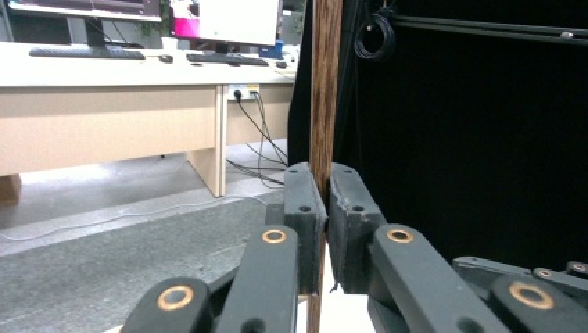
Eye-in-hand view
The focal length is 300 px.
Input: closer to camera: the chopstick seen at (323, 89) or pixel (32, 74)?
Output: chopstick seen at (323, 89)
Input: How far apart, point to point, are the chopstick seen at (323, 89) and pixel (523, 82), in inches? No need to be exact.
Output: 43
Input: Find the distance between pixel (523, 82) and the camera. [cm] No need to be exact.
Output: 91
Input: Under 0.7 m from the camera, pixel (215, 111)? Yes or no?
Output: No
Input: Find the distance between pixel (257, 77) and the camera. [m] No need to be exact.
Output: 1.55
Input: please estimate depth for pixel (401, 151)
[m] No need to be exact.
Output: 1.31
